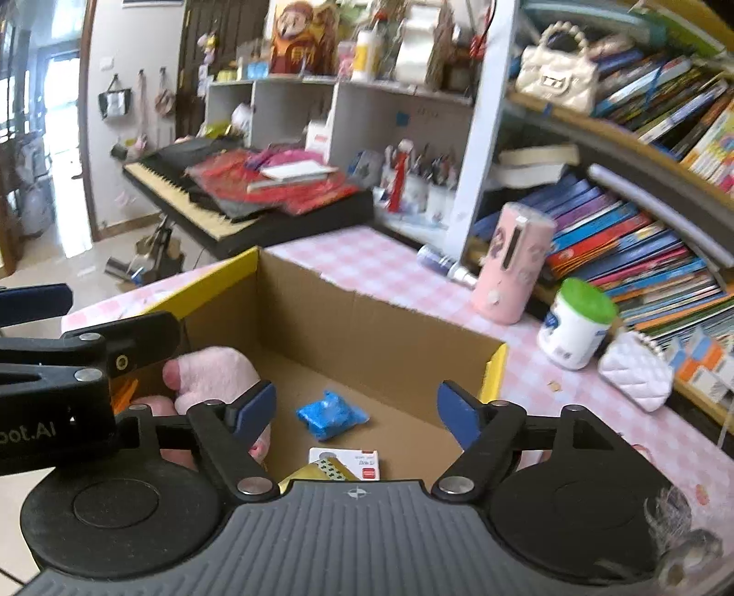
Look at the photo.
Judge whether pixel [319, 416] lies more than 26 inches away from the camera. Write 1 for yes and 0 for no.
0
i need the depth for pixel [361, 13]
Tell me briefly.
It's 29.4 inches away.
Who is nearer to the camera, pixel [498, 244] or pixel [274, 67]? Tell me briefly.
Pixel [498, 244] is nearer the lens.
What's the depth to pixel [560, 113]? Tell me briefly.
Approximately 15.1 inches.
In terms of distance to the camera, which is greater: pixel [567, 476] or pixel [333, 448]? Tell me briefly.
Pixel [333, 448], by depth.
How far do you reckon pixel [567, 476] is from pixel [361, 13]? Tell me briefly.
Just about 44.8 inches.
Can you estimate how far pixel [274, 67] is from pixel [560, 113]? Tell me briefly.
That's roughly 29.5 inches.
